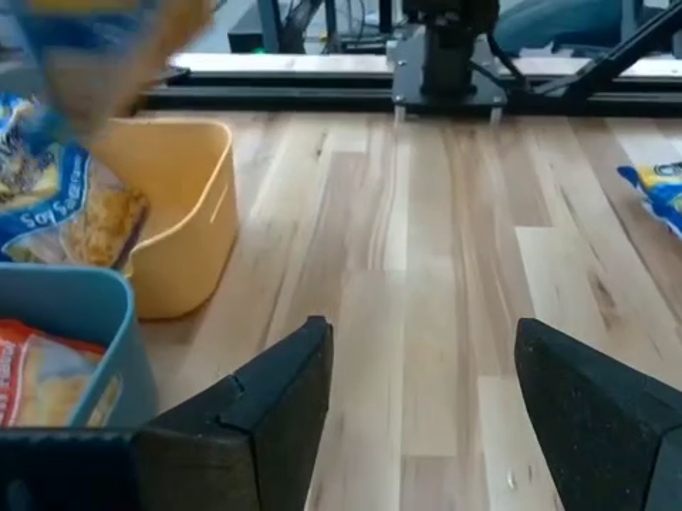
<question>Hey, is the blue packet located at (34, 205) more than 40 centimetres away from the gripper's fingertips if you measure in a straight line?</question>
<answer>No.</answer>
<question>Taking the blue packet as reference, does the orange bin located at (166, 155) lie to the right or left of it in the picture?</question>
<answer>right</answer>
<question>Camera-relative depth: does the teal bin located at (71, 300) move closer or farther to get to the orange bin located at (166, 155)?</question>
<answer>farther</answer>
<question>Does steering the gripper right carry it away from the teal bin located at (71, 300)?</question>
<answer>Yes.</answer>
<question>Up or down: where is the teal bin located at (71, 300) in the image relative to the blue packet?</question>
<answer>down</answer>
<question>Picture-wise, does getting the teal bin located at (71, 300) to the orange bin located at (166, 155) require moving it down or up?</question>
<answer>up</answer>
